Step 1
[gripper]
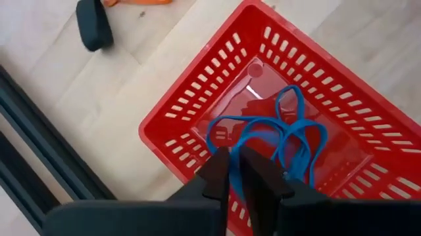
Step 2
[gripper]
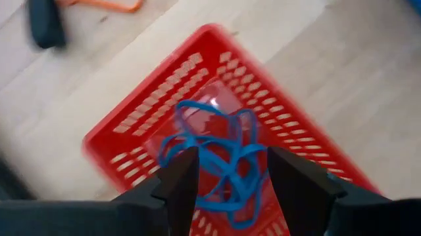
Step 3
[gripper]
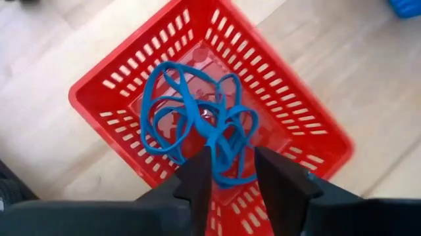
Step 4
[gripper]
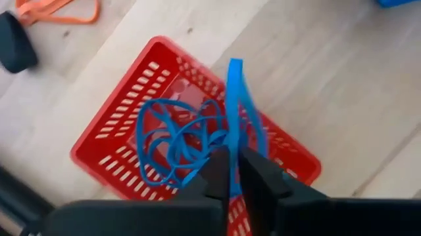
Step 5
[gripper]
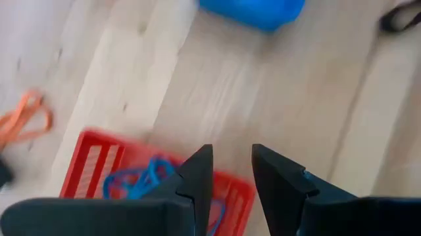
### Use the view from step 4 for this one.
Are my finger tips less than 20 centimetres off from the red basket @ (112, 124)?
Yes

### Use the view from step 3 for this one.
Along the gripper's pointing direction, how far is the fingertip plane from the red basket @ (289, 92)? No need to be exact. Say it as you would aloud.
Five centimetres

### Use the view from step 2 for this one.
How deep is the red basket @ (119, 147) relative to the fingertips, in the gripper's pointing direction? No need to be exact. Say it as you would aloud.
Four centimetres

